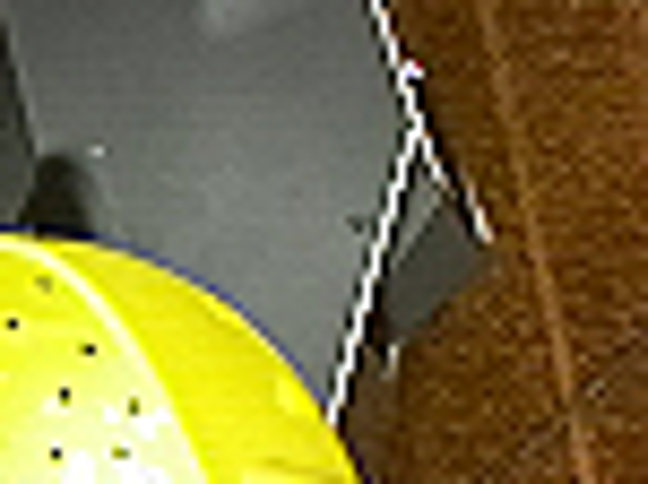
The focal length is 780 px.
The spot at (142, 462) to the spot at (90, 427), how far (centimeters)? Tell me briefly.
Roughly 1.6 centimetres in a straight line.
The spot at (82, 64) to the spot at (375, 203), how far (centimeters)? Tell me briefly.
Roughly 20.1 centimetres in a straight line.
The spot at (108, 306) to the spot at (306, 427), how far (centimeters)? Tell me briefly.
Roughly 4.3 centimetres in a straight line.
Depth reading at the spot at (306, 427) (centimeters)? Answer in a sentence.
That's 14.3 centimetres.
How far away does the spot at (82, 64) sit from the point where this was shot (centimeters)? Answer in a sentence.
It's roughly 47.0 centimetres from the lens.
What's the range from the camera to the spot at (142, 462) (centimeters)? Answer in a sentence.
The depth is 18.9 centimetres.
